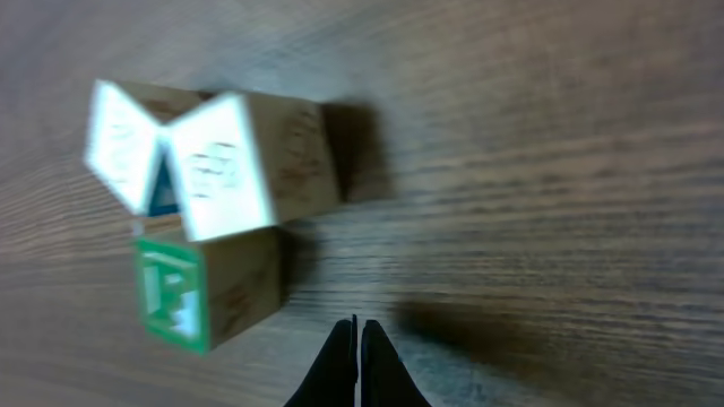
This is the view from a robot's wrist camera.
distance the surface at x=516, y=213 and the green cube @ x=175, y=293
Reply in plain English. The green cube @ x=175, y=293 lies at a distance from the surface at x=516, y=213 of about 90mm.
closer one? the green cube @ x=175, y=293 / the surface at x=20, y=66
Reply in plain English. Out of the green cube @ x=175, y=293 and the surface at x=20, y=66, closest to the camera is the green cube @ x=175, y=293.
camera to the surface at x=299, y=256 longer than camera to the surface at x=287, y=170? Yes.
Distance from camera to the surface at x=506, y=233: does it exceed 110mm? No.
